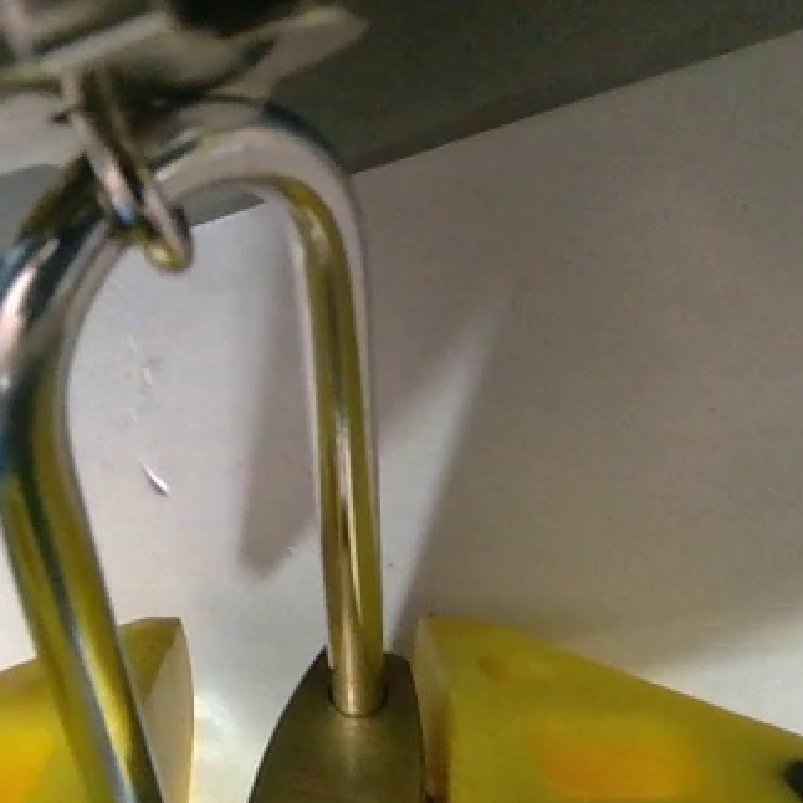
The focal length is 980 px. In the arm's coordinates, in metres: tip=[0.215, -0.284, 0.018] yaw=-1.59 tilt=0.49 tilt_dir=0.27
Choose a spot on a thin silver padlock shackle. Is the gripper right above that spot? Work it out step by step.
Thin silver padlock shackle: at (70, 632)
Going straight down, the gripper lands at: (301, 670)
Gap right in the picture ≈ -0.006 m
Gap up in the picture ≈ 0.016 m
Picture right, in the arm's axes = (cos(yaw), sin(yaw)) = (cos(-1.59), sin(-1.59)) = (-0.019, -1.000)
Picture up, in the arm's axes = (-sin(yaw), cos(yaw)) = (1.000, -0.019)
Move = gap right × picture right + gap up × picture up = -0.006 × (-0.019, -1.000) + 0.016 × (1.000, -0.019) = (0.016, 0.006) m
Target = tip + move = (0.215, -0.284) + (0.016, 0.006) = (0.231, -0.278) m
Distance to move = √(0.016² + 0.006²) = 0.017 m
Lined up (within 0.02 m)? 0.017 < 0.02, so yes
